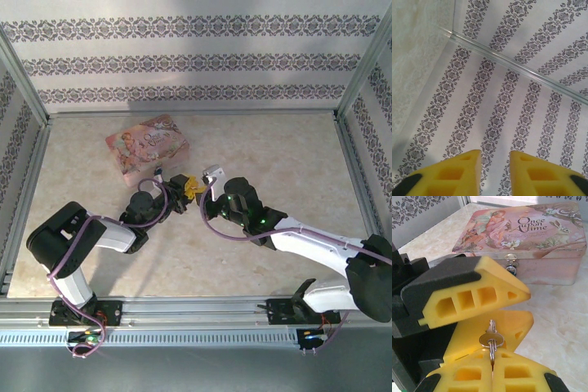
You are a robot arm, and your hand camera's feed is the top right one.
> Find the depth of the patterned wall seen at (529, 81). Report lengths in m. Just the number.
0.838
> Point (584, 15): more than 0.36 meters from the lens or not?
yep
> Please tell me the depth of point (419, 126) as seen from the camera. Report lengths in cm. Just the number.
64.6
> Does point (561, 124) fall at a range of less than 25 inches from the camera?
nope
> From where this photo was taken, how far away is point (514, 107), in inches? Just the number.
30.8
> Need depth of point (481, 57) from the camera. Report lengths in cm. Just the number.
79.1
